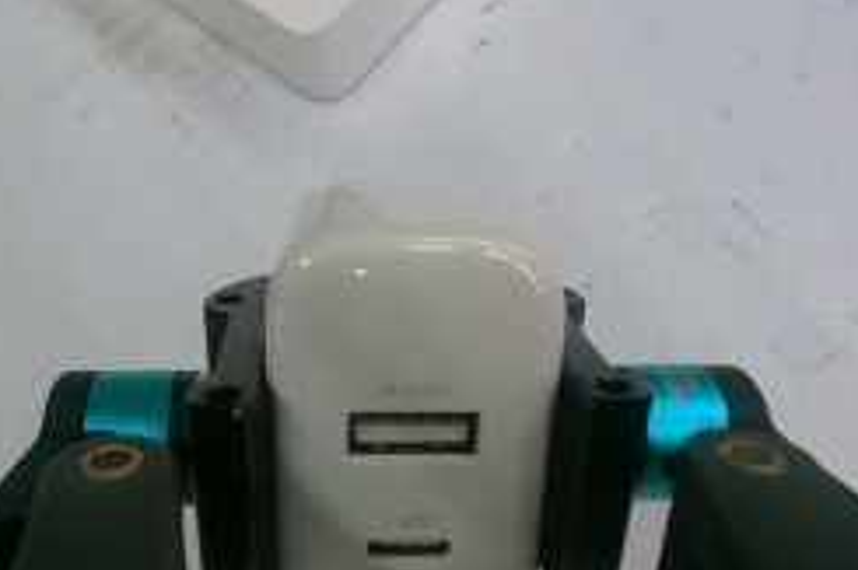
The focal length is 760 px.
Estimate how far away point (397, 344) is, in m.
0.084
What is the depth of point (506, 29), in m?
0.222
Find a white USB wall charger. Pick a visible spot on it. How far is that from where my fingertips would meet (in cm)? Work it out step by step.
Where the fingertips would meet: pixel (385, 424), depth: about 11.2 cm
White USB wall charger: pixel (414, 316), depth: about 8.3 cm
Forward = object depth - fingertip depth = 8.3 - 11.2 = -2.9 cm
Right of the fingertips: about 0.1 cm
Down from the fingertips: about -1.3 cm
Total distance = sqrt(forward^2 + right^2 + down^2) = sqrt((-2.9)^2 + 0.1^2 + (-1.3)^2) = 3.2 cm
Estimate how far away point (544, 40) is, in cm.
21.9
